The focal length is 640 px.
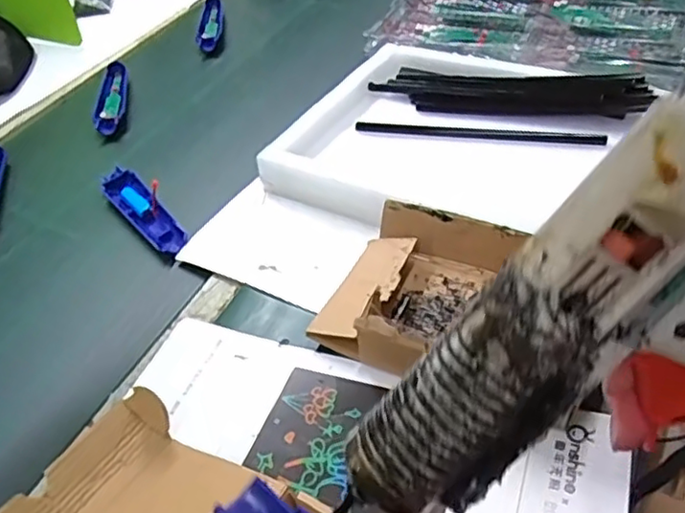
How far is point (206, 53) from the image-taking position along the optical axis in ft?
3.031

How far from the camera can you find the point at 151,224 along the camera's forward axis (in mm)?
656

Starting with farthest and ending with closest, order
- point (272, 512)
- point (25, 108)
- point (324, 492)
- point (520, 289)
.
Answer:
point (25, 108) → point (324, 492) → point (272, 512) → point (520, 289)

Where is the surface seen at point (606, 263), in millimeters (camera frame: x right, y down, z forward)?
(80, 2, 190)

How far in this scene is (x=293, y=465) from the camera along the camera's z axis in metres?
0.448

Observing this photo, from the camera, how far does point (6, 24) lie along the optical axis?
970 mm

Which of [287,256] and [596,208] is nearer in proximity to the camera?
[596,208]

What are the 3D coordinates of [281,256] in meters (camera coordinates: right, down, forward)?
(-0.057, 0.000, 0.601)

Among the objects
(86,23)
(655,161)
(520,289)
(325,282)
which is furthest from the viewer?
(86,23)

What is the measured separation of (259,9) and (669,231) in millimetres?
972

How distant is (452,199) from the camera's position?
73.4 centimetres

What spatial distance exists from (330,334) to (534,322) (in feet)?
1.056

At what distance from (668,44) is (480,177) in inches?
11.67

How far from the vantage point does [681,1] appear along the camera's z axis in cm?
83.3

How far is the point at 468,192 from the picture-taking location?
72.3cm

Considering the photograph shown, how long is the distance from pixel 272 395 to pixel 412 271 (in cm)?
16.7

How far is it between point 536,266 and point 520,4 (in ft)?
2.620

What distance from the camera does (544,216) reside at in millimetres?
708

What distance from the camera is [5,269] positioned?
0.643 meters

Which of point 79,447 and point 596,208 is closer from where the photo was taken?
point 596,208

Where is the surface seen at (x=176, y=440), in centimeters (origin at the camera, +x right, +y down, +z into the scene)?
(-11.8, 13.1, 46.2)

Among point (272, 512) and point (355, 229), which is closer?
point (272, 512)

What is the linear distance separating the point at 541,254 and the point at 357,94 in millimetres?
594
